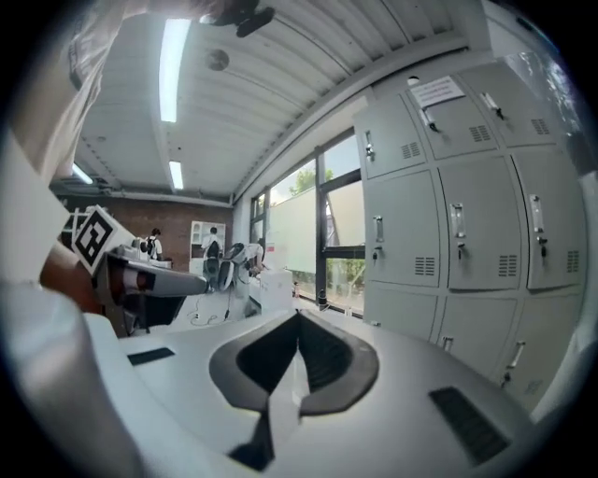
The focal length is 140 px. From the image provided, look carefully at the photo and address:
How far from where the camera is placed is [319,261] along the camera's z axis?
174.7 centimetres

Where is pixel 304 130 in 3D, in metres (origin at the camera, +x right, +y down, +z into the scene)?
(0.054, -1.491, 1.642)

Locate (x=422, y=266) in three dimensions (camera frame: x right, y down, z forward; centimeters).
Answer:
(42.7, 9.4, 39.6)

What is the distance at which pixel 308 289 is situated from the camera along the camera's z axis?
2009 mm

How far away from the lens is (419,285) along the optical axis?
0.399m

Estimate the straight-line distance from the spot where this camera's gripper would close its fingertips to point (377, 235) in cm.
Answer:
54.5

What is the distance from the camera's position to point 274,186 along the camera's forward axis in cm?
302.7

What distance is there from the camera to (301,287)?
2136 millimetres

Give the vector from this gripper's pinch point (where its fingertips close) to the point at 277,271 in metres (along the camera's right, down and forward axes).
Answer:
(-0.241, 0.303, 1.440)

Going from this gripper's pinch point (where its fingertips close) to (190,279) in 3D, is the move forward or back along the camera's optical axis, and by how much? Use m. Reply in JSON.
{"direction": "forward", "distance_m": 0.039}

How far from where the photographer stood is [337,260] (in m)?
1.643

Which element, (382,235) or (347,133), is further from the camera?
(347,133)

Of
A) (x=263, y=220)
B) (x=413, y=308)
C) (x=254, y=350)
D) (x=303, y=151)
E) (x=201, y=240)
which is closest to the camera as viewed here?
(x=254, y=350)

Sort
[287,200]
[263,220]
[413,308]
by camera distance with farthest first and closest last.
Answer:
[263,220], [287,200], [413,308]

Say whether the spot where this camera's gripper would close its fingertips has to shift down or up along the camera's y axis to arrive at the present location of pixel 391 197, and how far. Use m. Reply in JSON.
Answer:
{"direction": "up", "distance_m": 0.222}

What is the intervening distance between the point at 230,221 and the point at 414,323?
4.708 metres

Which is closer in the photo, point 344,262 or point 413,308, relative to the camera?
point 413,308

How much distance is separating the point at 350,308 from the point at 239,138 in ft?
9.589

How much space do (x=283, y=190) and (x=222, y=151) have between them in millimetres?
1410

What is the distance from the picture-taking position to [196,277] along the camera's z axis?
152 millimetres

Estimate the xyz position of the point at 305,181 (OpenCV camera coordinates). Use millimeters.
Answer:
(79, -936, 2180)

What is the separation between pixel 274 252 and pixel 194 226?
3.472 meters

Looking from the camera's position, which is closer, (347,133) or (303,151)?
(347,133)

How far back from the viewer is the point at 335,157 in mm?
1726

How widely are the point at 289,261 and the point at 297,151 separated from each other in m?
1.799

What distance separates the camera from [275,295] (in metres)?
1.480

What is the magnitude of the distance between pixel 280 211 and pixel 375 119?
2286mm
